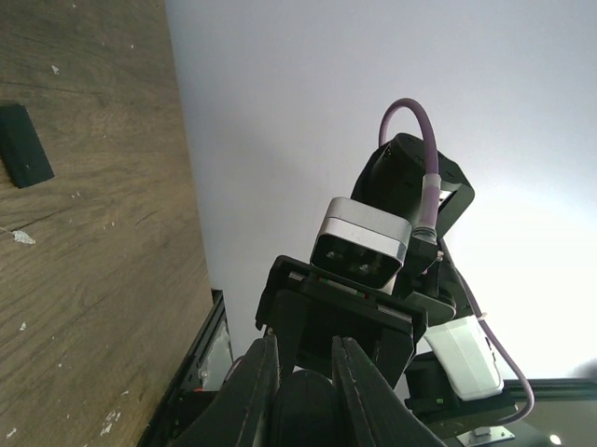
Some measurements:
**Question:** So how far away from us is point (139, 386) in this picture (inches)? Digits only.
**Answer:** 17.9

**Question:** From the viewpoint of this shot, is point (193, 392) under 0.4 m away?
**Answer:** no

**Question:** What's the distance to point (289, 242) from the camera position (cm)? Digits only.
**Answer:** 78.5

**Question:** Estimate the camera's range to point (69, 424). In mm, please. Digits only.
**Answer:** 332

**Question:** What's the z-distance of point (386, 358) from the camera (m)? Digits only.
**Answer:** 0.194

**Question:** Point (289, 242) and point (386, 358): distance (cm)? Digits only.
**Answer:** 59.6

